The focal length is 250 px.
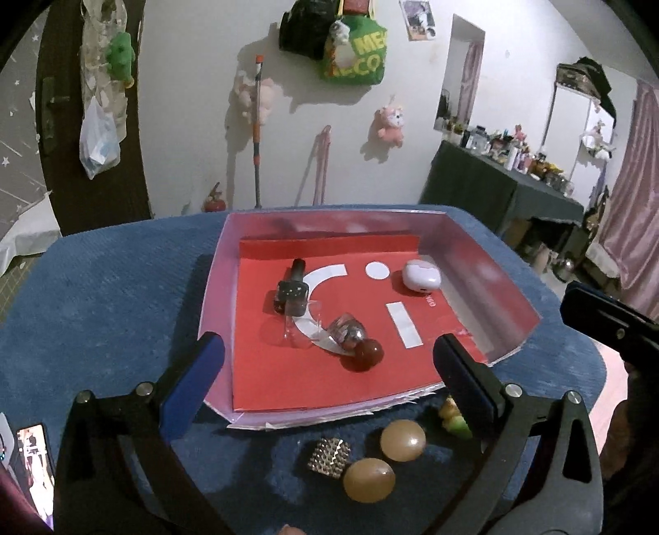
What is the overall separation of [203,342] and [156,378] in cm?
15.8

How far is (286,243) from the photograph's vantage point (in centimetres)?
32.2

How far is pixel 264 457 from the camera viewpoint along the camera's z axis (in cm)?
14.8

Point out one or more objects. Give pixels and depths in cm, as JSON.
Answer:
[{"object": "round red cap", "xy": [368, 353], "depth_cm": 21.5}, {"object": "dark nail-polish bottle", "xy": [293, 290], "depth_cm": 26.6}, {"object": "studded cube", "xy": [329, 457], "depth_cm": 13.8}, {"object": "pale earbud case", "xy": [420, 277], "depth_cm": 29.8}, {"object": "cluttered dark table", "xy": [494, 181], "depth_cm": 106.4}, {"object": "pink-walled tray", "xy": [214, 283], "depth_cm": 20.8}]

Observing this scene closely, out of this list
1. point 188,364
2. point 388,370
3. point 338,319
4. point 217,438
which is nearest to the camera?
point 188,364

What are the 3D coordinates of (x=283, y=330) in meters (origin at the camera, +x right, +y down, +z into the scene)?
(-0.044, 0.068, 0.247)

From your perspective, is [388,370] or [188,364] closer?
[188,364]

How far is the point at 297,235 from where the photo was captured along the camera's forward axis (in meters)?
0.33

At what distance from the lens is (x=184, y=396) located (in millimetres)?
67

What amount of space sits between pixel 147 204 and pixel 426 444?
1.66 m

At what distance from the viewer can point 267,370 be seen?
0.682 ft

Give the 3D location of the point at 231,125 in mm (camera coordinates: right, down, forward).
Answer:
(-504, -727, 1135)

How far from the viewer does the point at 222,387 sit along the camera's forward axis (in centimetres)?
16.8

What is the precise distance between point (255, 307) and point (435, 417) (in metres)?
0.21

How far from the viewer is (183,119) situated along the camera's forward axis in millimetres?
1035

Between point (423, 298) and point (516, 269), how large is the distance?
0.25 metres

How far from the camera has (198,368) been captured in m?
0.08

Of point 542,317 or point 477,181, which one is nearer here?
point 542,317
